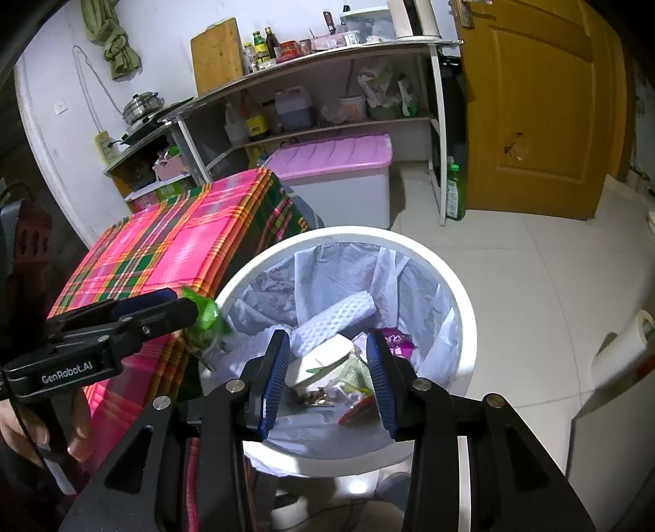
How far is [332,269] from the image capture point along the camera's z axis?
30.3 centimetres

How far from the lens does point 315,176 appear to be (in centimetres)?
82.9

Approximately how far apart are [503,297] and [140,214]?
107.6 cm

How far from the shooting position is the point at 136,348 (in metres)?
0.11

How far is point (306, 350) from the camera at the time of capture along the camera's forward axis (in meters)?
0.27

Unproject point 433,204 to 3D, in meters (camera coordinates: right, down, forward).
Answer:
(0.498, -0.328, 1.058)

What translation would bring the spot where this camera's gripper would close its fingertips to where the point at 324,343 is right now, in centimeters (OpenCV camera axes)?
(-0.3, 4.0, 14.9)

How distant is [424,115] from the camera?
0.86 m

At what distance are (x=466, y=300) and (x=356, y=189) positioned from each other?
2.442 ft

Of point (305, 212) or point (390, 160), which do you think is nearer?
point (305, 212)

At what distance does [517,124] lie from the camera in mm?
619

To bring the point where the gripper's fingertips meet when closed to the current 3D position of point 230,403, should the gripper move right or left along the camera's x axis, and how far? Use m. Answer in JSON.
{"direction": "left", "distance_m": 0.031}

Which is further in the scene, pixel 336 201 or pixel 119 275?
pixel 336 201

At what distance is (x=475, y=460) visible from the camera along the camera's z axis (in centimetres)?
5.2

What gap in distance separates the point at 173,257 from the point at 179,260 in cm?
1.9

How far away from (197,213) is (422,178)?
1212 mm

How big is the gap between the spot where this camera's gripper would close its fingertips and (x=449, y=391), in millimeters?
93

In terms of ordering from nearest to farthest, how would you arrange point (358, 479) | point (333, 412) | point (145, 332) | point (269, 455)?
1. point (145, 332)
2. point (269, 455)
3. point (333, 412)
4. point (358, 479)

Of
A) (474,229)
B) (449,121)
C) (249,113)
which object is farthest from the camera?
(249,113)

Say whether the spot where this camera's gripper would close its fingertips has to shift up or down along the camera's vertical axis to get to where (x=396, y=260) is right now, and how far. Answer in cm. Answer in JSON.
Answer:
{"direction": "up", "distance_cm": 5.2}

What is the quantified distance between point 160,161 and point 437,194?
1.32m

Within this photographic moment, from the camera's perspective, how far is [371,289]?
0.30m

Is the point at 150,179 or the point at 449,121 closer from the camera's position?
the point at 449,121

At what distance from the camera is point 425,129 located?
1.02 meters

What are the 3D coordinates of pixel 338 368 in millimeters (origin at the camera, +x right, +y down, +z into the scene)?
(14, 103, 263)

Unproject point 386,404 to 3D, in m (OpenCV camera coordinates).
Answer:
(0.021, 0.046, 0.079)

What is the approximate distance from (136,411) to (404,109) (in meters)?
1.19
